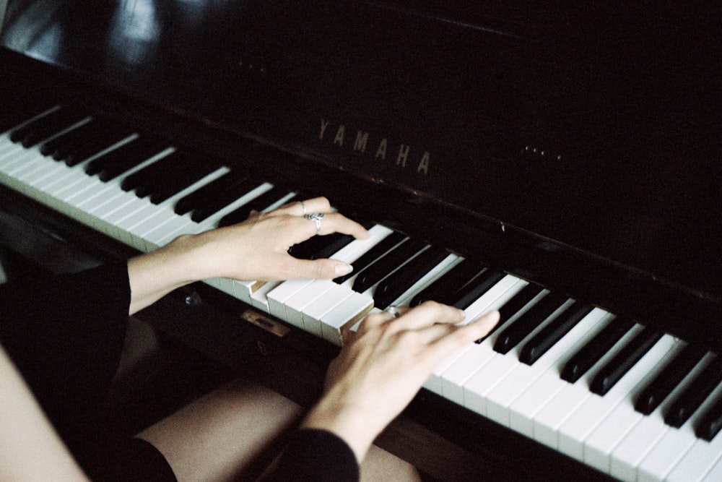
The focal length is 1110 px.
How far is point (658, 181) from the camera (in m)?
1.025
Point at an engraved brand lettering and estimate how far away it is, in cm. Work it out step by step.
Location: (379, 147)
Edges: (320, 130), (429, 165)
Size in the image = sqrt((429 - 320)**2 + (165 - 130)**2) = 114 px
Actual size ~ 12.2 cm
Depth = focal length * actual size / size in the image = 1110 * 12.2 / 114 = 118.8 cm
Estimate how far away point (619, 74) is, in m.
1.040
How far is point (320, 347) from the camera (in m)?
1.104
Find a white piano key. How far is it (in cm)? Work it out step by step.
Location: (621, 420)
Edges: (589, 464), (674, 341)
Size in the image = sqrt((674 - 589)**2 + (464 - 341)**2) = 150 px
Actual size ~ 12.9 cm
Depth = focal length * actual size / size in the image = 1110 * 12.9 / 150 = 95.5 cm
